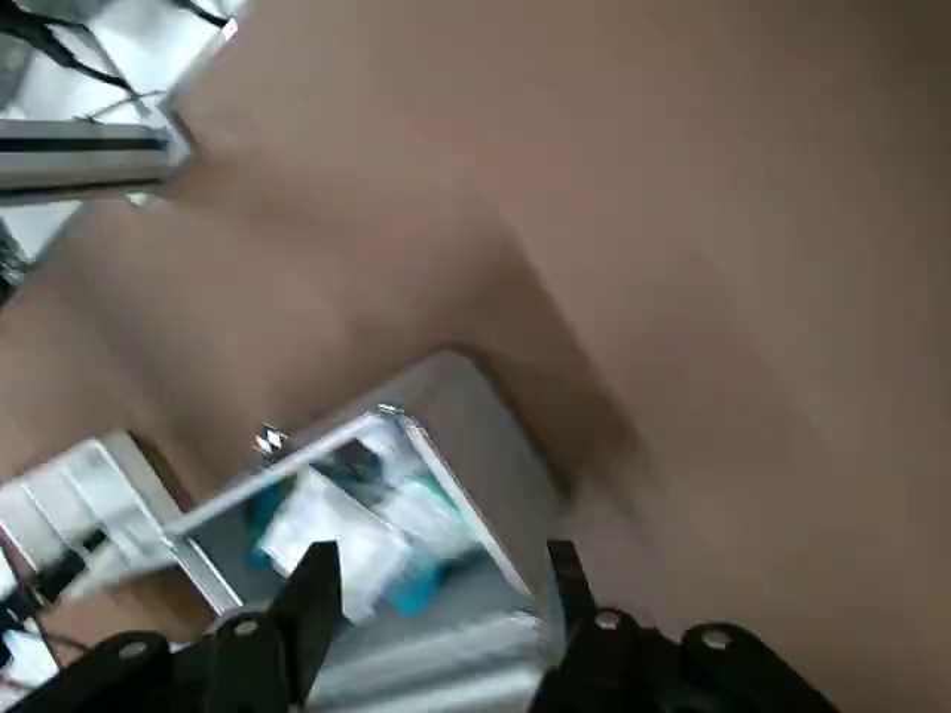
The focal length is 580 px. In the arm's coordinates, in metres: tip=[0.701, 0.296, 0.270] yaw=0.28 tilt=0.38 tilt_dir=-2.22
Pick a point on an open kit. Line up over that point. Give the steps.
Open kit: pixel (370, 520)
Going straight down, the gripper lands at: (584, 312)
Gap right in the image ≈ -0.139 m
Gap up in the image ≈ -0.150 m
Image right, in the arm's axes = (cos(yaw), sin(yaw)) = (cos(0.28), sin(0.28)) = (0.961, 0.276)
Image up, in the arm's axes = (-sin(yaw), cos(yaw)) = (-0.276, 0.961)
Move = gap right × image right + gap up × image up = -0.139 × (0.961, 0.276) + (-0.150) × (-0.276, 0.961) = (-0.092, -0.183) m
Goal = tip + move = (0.701, 0.296) + (-0.092, -0.183) = (0.609, 0.113) m
Length of the move = √((-0.092)² + (-0.183)²) = 0.205 m
Lined up already (within 0.02 m)? 0.205 ≥ 0.02, so no
